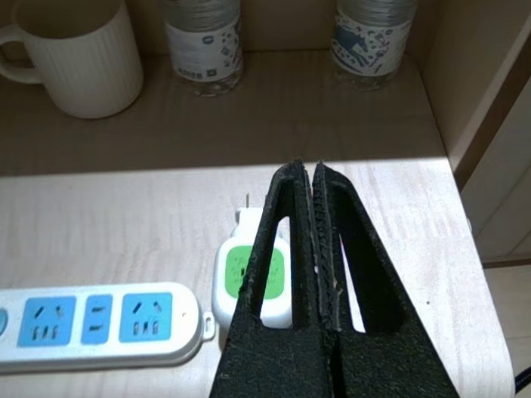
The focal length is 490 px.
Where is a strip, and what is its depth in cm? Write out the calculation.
Position in the image: (72, 323)
Edges: (72, 287), (75, 369)
Span in pixels = √((75 - 72)² + (369 - 287)²) = 82 px
Physical span ≈ 5.7 cm
Depth = focal length × physical span / span in pixels = 490 × 5.7 / 82 = 34.1 cm
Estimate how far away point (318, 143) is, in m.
0.453
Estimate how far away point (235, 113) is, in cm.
47.2
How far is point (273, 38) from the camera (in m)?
0.503
